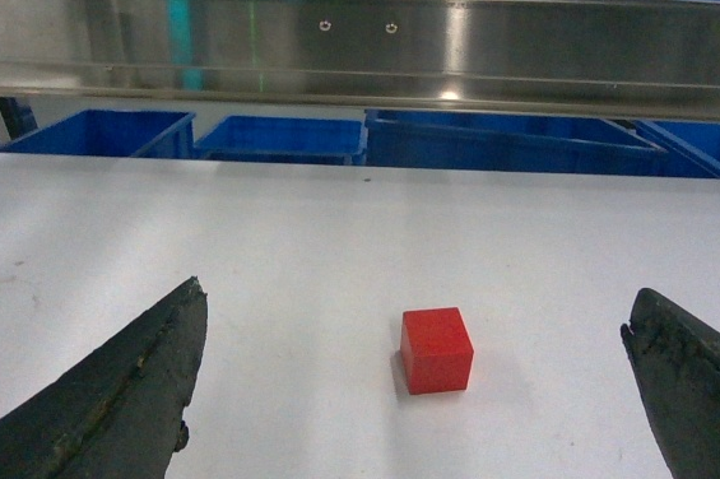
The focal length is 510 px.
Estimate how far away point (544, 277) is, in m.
0.404
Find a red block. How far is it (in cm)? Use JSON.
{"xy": [435, 344], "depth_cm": 29.6}
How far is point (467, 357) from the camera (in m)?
0.295
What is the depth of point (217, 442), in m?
0.280
